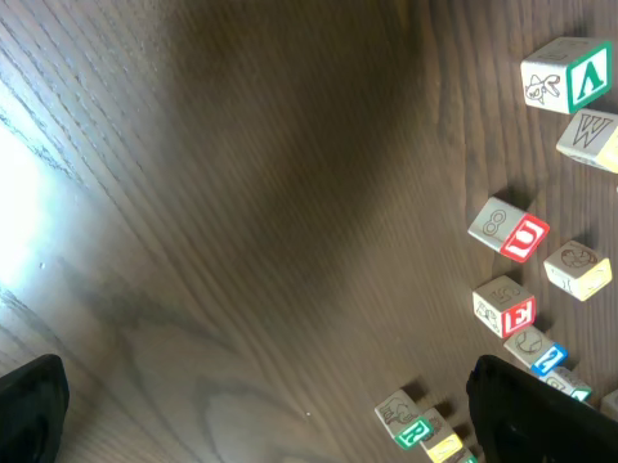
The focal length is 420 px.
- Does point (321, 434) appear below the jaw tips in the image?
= yes
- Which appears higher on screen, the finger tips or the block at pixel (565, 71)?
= the block at pixel (565, 71)
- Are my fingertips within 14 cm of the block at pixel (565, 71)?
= no
